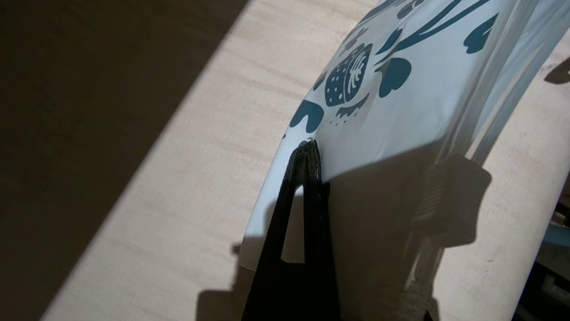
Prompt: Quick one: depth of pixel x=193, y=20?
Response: Roughly 8.7 inches from the viewpoint.

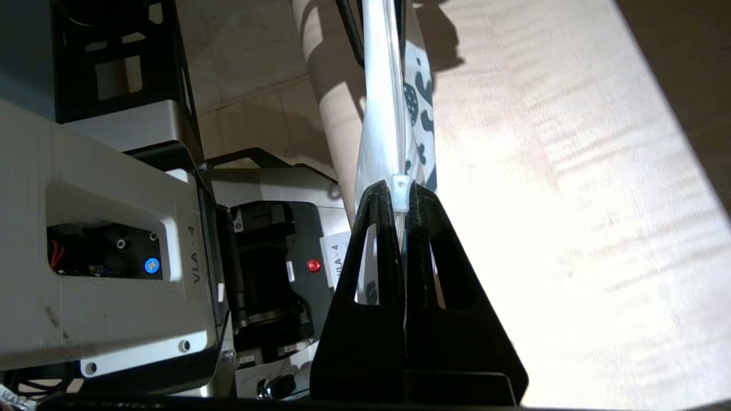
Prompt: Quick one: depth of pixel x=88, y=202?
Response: Roughly 10.7 inches from the viewpoint.

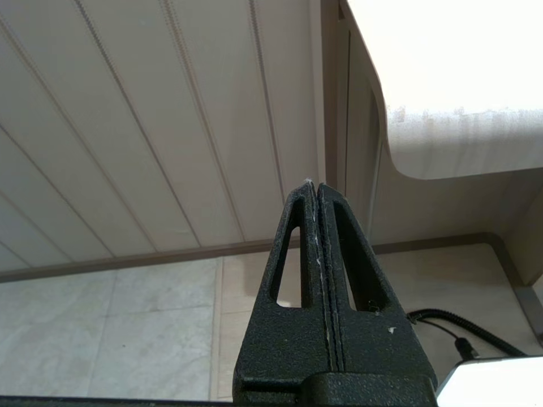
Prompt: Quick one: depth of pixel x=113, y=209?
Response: Roughly 41.9 inches from the viewpoint.

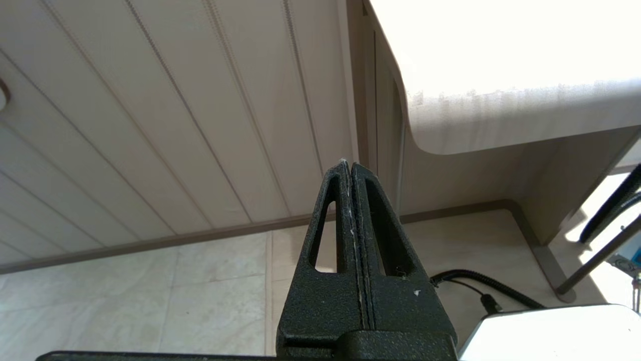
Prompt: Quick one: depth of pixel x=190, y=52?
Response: Roughly 26.0 inches from the viewpoint.

